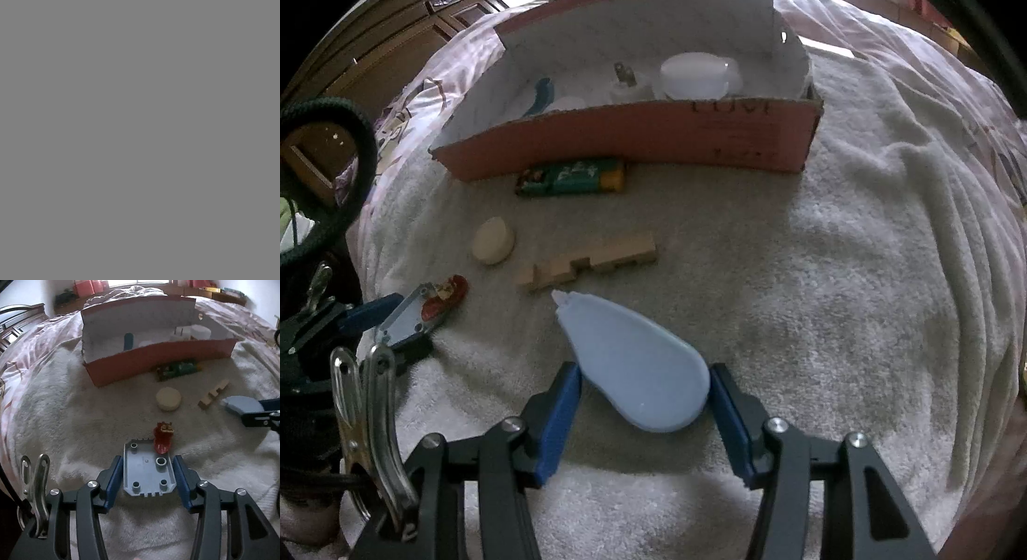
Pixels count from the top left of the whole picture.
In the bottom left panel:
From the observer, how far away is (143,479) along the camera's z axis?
98 mm

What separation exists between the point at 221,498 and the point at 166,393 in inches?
5.20

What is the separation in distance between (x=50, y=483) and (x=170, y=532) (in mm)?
146

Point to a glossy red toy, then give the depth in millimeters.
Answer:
(163, 438), 124 millimeters

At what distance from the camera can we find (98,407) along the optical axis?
173 mm

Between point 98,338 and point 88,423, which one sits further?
point 98,338

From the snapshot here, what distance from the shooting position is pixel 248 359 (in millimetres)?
209

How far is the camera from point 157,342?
23.2cm

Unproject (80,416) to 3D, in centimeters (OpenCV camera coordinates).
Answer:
(-8.1, -0.4, 16.8)

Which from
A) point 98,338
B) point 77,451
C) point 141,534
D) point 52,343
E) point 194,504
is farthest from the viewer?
point 52,343

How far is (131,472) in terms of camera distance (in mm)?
103

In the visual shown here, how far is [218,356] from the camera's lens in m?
0.200

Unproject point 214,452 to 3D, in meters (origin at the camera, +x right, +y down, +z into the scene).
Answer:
(0.082, 0.036, 0.128)

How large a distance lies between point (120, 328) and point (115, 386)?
0.584 feet

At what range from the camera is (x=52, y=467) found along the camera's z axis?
0.134m

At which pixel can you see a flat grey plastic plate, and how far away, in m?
(147,471), 0.103 m

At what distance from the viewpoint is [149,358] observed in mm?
170

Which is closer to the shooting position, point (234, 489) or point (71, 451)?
point (234, 489)

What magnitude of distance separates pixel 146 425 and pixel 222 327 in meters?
0.271
